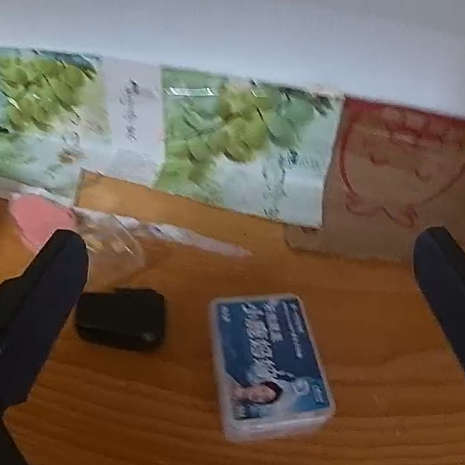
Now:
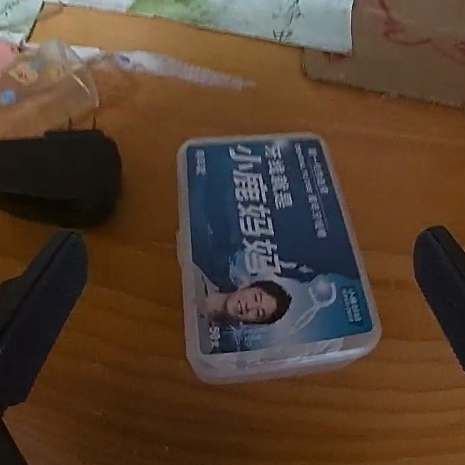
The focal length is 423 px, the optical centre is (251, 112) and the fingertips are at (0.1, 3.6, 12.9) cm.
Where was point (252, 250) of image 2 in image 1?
[260, 365]
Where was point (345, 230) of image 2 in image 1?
[313, 353]
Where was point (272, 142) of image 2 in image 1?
[267, 301]
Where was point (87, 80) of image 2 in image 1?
[135, 249]
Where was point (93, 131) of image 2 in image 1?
[149, 290]
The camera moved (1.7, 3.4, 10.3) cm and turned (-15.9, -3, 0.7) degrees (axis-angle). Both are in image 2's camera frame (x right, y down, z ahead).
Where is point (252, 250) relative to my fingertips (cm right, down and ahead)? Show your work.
Same point in image 1: (260, 365)
Lens distortion: significant, but it mostly cancels in the depth
Corrected for the turn = (260, 365) rotated by (15.9, 3, -0.7) degrees = (282, 225)
Disparity in x = 282 - 252 = 30 px
Pixels from centre = 282 - 251 = 31 px
Depth = (focal length * move right - pixels from centre * move ahead) / disparity = (423 * 1.7 - 31 * 10.3) / 30 = (719.1 - 319.3) / 30 = 399.8 / 30 = 13.3 cm
Right of the camera: about 0.0 cm
Down from the camera: about 4.5 cm
Offset = (right, down, depth) - fingertips = (0.0, 4.5, 13.3) - (0.1, 3.6, 12.9) = (-0.1, 0.9, 0.4) cm
Would closing now pinch that exact spot? yes
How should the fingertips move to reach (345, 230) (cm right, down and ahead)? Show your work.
Same point in image 1: (313, 353)
Lens distortion: too large to triangulate
Estimated depth: about 13.6 cm
Right of the camera: about 3.1 cm
Down from the camera: about 4.0 cm
Offset = (right, down, depth) - fingertips = (3.1, 4.0, 13.6) - (0.1, 3.6, 12.9) = (3.0, 0.4, 0.7) cm
Would closing now pinch that exact spot? maybe
